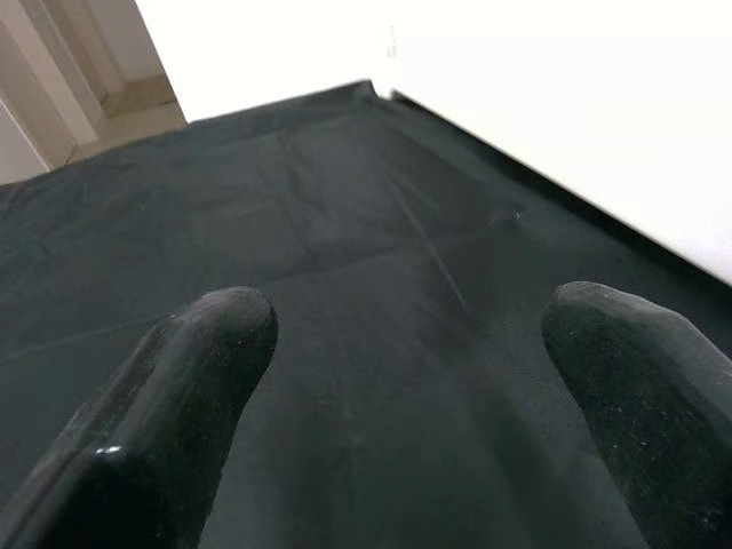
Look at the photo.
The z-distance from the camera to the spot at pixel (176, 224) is 0.335 m.
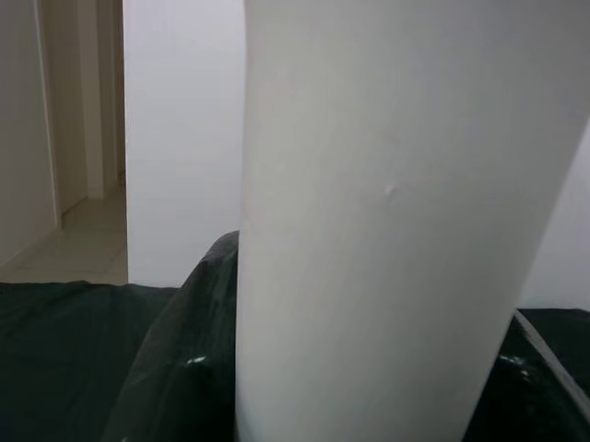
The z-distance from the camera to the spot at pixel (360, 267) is 0.058 m.
